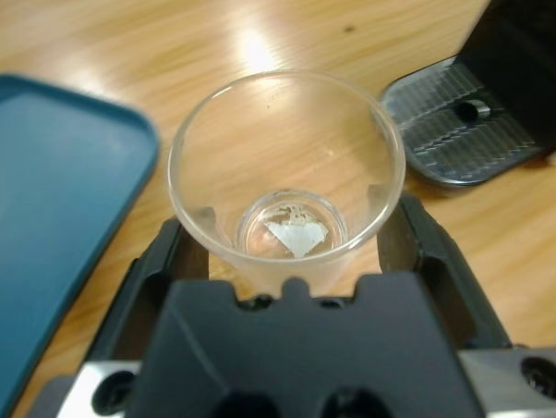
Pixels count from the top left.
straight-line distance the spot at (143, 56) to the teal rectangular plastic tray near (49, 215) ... 14.1 centimeters
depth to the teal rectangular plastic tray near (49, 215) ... 17.1 centimeters
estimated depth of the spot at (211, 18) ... 24.4 centimeters
